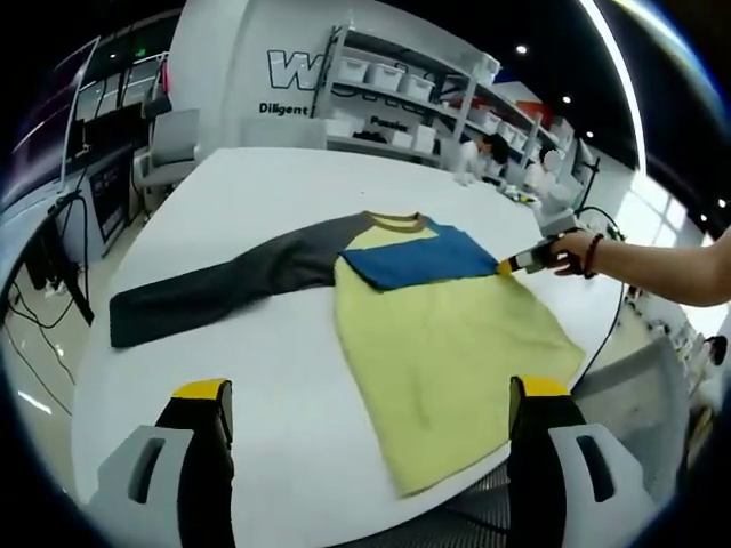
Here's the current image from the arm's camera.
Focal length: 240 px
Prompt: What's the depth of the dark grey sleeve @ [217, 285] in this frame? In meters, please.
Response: It's roughly 0.23 m from the lens.

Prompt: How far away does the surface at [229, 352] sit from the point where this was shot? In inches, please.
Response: 7 in, roughly.

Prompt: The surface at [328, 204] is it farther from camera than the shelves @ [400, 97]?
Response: no

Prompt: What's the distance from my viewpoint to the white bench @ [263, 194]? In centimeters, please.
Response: It's 47 cm away.

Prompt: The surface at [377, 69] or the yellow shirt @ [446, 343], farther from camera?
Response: That would be the surface at [377, 69].

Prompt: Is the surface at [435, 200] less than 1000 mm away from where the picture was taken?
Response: yes

